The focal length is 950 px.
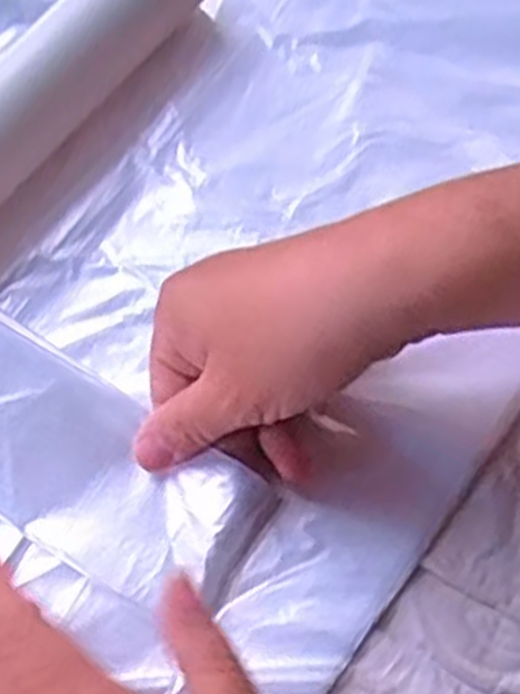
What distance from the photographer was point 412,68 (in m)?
0.420

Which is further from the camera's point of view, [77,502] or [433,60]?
[433,60]

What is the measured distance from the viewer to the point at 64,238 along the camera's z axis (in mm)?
383

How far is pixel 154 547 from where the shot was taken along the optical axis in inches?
13.06

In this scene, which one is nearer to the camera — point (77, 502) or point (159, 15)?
point (77, 502)

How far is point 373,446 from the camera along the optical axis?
35.0 cm

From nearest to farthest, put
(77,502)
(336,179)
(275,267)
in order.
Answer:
(275,267) < (77,502) < (336,179)

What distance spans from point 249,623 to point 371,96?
0.224 m

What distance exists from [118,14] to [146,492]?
0.649 feet

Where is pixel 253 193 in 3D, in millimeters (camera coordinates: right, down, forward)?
(-4, -60, 394)

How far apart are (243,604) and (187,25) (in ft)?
0.803

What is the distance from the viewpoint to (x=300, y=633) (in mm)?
322

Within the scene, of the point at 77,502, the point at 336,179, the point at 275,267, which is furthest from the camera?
the point at 336,179

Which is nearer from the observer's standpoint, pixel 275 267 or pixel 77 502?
pixel 275 267

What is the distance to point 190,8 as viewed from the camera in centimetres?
41.4

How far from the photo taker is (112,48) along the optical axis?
0.403 m

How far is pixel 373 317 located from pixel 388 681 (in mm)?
128

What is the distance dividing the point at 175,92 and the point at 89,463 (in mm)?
167

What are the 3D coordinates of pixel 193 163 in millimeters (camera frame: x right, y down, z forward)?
(-28, -74, 400)

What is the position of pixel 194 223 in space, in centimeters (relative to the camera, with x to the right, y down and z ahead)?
(-2.7, -4.8, 38.8)

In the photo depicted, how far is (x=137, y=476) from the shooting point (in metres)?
0.340

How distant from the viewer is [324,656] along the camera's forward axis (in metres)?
0.319

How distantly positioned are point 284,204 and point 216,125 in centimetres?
4.8
